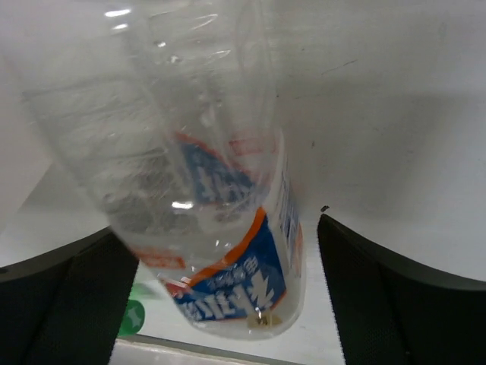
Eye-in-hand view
1. How much does the wrist need to advance for the fingertips to be even with the bottle seen at <149, 94>? (in mm)
33 millimetres.
2. The bottle seen at <149, 94>, left or right of the fingertips, and how much? (in mm)
Left: 36 millimetres.
